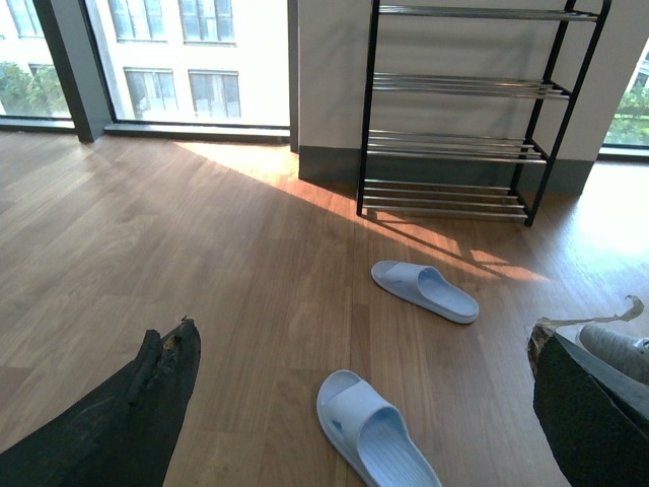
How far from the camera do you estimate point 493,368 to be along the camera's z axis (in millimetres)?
726

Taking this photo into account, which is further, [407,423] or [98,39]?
[98,39]

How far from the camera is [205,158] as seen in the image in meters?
1.534

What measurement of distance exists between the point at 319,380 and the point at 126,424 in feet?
2.198

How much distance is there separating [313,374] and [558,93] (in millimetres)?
1018

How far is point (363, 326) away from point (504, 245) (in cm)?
49.4

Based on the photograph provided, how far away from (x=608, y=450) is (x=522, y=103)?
4.546 ft

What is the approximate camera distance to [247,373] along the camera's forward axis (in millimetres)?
708

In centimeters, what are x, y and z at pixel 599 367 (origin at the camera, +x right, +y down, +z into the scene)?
(5.5, 2.4, 8.0)

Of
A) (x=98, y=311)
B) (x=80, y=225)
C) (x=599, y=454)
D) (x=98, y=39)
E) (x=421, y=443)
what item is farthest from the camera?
(x=98, y=39)

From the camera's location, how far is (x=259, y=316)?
82.2 cm

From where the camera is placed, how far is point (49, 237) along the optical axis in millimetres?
1063

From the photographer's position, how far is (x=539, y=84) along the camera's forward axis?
1.169 metres

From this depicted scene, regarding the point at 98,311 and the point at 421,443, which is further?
the point at 98,311

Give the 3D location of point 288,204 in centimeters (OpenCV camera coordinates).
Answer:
(-10.7, -13.5, 123.0)

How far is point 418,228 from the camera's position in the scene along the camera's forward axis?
111.9 centimetres

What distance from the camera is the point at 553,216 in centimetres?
118.9
